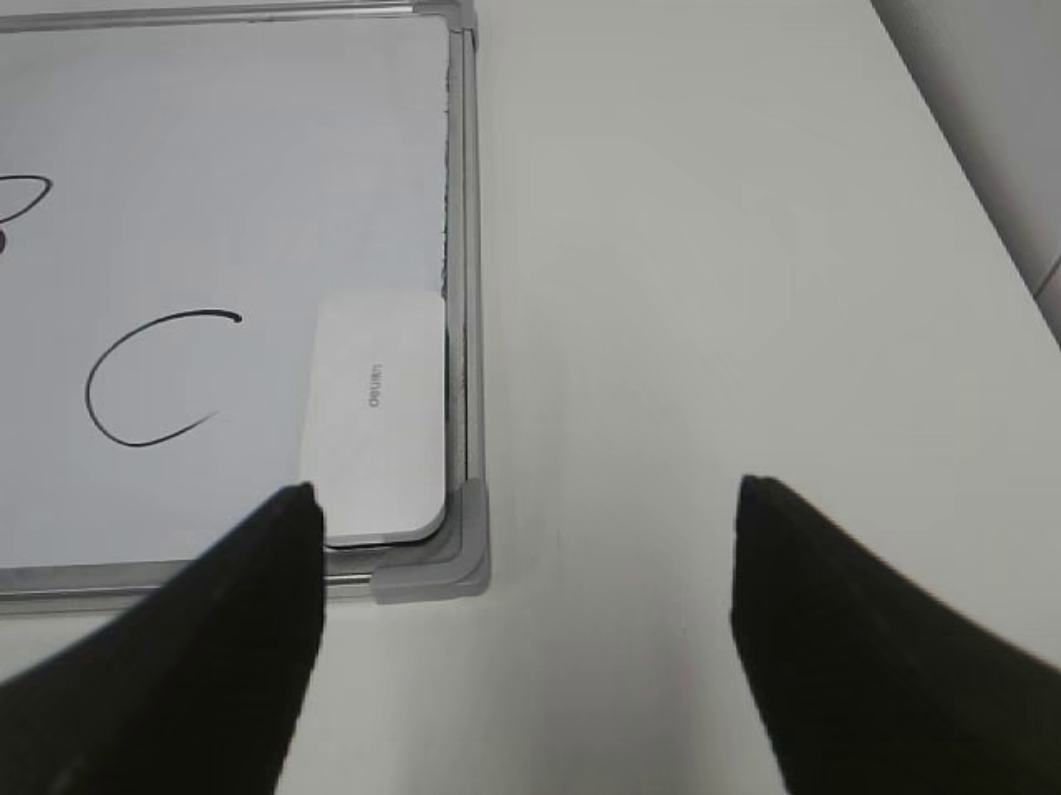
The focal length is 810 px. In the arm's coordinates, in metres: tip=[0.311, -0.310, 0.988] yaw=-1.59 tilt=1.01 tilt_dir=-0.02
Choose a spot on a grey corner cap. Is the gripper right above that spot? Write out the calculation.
Grey corner cap: pixel (458, 572)
Going straight down, the gripper lands at: (513, 760)
Offset right in the image ≈ -0.022 m
Offset up in the image ≈ 0.070 m
Image right, in the arm's axes = (cos(yaw), sin(yaw)) = (cos(-1.59), sin(-1.59)) = (-0.019, -1.000)
Image up, in the arm's axes = (-sin(yaw), cos(yaw)) = (1.000, -0.019)
Move = offset right × image right + offset up × image up = -0.022 × (-0.019, -1.000) + 0.070 × (1.000, -0.019) = (0.070, 0.021) m
Goal = tip + move = (0.311, -0.310) + (0.070, 0.021) = (0.381, -0.289) m
Length of the move = √(0.070² + 0.021²) = 0.073 m
Lined up (within 0.02 m)? 0.073 ≥ 0.02, so no
